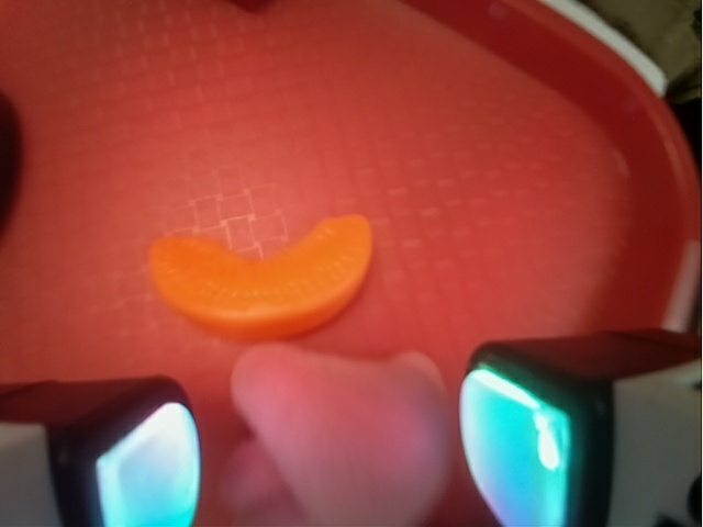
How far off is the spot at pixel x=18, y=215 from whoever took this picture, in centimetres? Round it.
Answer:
10 cm.
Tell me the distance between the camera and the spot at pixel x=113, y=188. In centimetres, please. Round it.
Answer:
10 cm.
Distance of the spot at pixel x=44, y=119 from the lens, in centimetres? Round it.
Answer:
11 cm.
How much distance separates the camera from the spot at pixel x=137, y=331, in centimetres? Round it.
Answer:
10 cm.
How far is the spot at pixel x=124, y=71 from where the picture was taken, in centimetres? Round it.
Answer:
11 cm.
